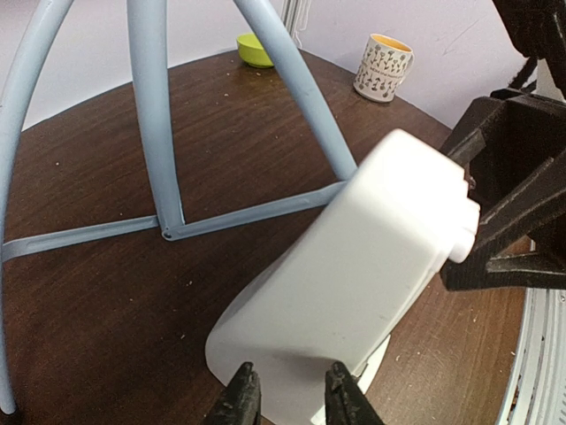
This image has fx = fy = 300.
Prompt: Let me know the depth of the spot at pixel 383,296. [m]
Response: 0.069

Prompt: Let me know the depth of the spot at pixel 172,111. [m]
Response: 0.401

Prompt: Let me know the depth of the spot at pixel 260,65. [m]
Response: 0.528

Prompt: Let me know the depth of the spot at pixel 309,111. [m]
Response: 0.136

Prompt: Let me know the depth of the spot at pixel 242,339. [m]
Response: 0.099

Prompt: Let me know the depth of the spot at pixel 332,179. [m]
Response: 0.364

